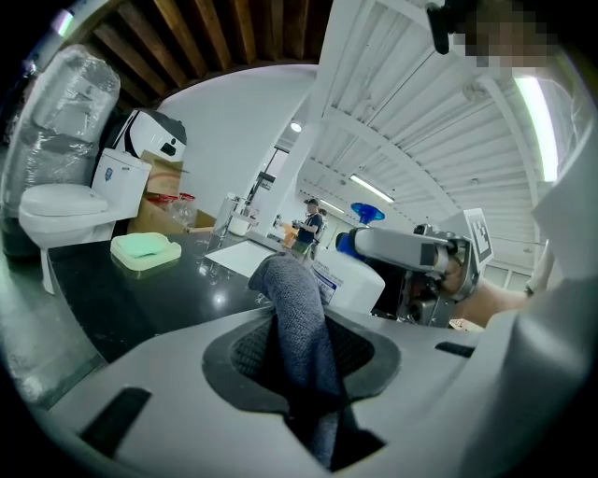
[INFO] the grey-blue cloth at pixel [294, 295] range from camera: 0.09 metres.
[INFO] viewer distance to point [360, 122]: 1.68 metres.
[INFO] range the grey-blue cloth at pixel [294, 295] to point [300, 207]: 4.56 metres.
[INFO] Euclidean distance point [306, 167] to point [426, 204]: 3.32 metres.
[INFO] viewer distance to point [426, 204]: 2.64 metres.
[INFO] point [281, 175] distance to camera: 1.98 metres.
